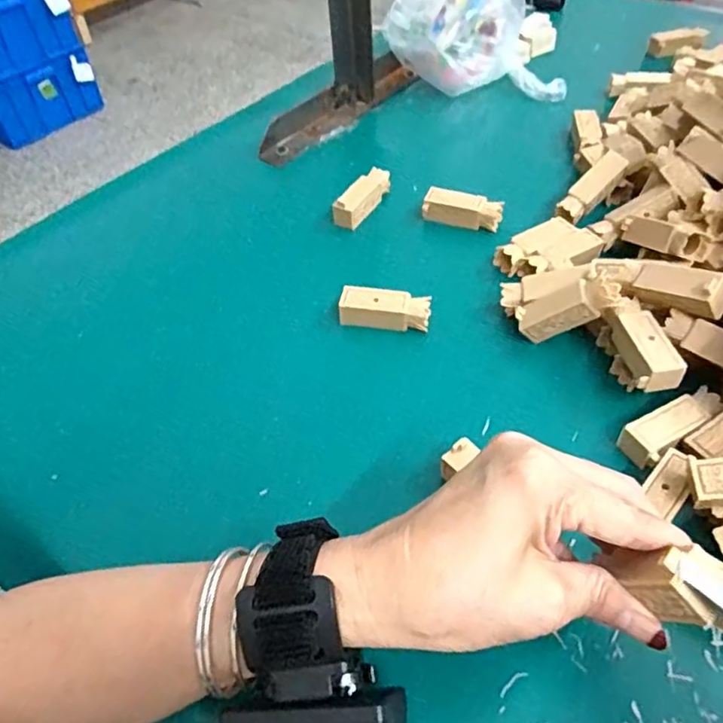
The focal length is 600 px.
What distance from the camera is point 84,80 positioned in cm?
205.2

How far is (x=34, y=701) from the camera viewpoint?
233 mm

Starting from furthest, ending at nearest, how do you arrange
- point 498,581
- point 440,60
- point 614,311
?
point 440,60 → point 614,311 → point 498,581

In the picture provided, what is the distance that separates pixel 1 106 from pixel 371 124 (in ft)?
6.272

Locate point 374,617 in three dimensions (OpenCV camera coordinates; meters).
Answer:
(0.005, 0.090, 0.210)

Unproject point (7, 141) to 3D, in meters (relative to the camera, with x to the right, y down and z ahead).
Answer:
(-1.192, -0.740, 2.010)

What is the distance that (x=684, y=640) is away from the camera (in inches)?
10.79

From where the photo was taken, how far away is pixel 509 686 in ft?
0.873

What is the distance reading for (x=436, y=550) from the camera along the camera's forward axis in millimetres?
210

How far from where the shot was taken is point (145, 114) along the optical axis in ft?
6.912

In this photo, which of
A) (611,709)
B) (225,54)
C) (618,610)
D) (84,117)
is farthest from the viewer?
(225,54)

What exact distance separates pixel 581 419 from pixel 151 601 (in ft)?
0.833

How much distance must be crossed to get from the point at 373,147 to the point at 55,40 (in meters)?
1.881

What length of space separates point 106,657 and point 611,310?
12.57 inches

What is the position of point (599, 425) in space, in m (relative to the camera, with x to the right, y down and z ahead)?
(0.141, 0.038, 0.353)

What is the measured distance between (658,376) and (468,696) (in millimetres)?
193

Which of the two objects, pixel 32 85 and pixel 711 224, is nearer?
pixel 711 224

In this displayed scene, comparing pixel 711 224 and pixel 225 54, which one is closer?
pixel 711 224

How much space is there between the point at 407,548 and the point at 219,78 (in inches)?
95.00

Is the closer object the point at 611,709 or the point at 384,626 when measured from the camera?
the point at 384,626

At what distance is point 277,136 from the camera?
562 mm

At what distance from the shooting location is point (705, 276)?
0.328 meters

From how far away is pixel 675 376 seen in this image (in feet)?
1.090
